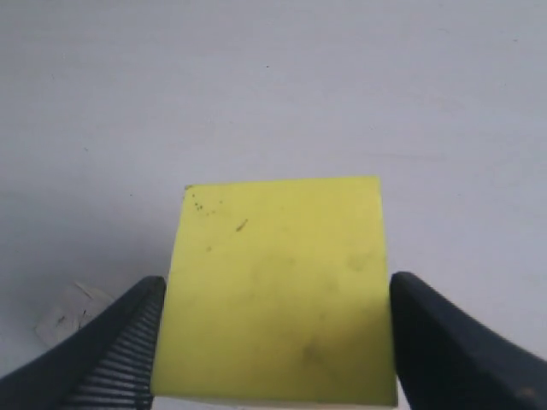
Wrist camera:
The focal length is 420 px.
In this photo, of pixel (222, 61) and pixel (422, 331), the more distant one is pixel (222, 61).
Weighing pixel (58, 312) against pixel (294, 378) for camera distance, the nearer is pixel (294, 378).
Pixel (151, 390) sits ten centimetres from the camera.
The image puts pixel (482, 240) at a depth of twenty-six centimetres.
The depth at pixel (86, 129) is forty centimetres.
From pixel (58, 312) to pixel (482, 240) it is twenty-seven centimetres.
